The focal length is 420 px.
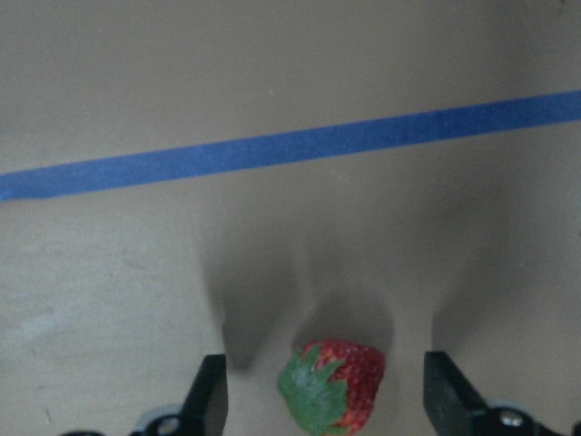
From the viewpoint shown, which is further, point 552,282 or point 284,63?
point 552,282

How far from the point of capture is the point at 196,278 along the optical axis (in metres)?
0.149

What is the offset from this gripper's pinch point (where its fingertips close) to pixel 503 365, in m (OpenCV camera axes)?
(0.071, 0.000, 0.004)

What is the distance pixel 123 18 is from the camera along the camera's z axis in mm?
129

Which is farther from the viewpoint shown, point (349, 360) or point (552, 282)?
point (552, 282)

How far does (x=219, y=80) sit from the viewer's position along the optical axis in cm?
13.5

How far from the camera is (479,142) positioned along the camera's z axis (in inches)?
5.70

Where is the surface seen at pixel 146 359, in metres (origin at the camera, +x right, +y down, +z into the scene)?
(-0.053, 0.051, 0.154)

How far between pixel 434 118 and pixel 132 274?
0.117 meters

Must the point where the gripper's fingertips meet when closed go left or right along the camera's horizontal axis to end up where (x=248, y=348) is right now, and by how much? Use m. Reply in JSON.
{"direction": "left", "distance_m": 0.028}

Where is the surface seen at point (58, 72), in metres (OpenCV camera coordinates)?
(-0.073, -0.046, 0.131)

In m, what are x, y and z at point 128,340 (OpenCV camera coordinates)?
(-0.059, 0.044, 0.152)

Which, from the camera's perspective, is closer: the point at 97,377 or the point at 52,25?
the point at 52,25

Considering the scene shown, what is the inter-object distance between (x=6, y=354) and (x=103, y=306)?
0.040 meters

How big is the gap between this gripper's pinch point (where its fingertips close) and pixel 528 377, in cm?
8.2

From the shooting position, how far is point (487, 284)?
157mm

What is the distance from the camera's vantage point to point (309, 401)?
134mm

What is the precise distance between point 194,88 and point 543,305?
0.490 ft

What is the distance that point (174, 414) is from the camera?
4.36 inches

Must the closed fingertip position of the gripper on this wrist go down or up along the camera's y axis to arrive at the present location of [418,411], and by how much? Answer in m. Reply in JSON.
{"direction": "down", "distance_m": 0.018}

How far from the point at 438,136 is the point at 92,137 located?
114 mm

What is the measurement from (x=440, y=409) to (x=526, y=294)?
5.8 centimetres

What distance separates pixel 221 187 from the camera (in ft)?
0.467

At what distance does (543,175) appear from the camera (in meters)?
0.149

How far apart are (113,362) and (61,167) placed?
0.236 feet
